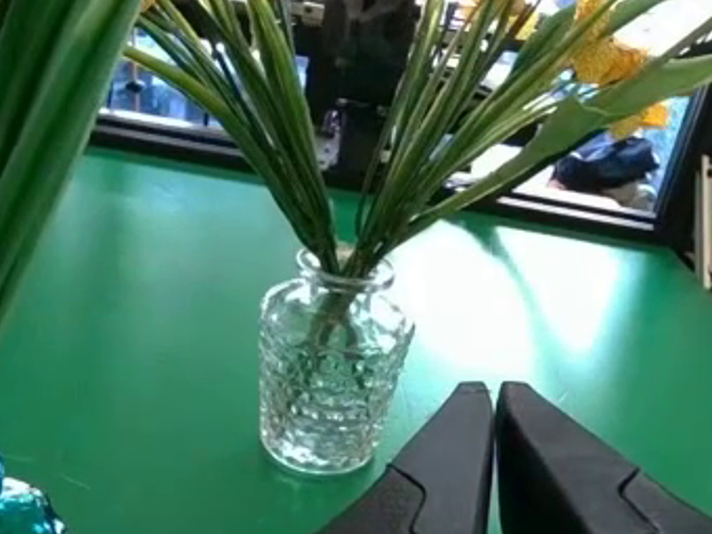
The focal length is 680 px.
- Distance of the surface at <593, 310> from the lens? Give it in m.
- 0.561 m
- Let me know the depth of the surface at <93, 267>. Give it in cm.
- 49.5 cm
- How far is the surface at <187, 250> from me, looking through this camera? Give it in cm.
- 54.3 cm
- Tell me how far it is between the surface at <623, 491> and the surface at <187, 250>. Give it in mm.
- 503 mm
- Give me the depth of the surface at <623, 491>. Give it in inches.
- 2.6 in
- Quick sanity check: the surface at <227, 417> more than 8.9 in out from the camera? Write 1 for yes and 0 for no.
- 1
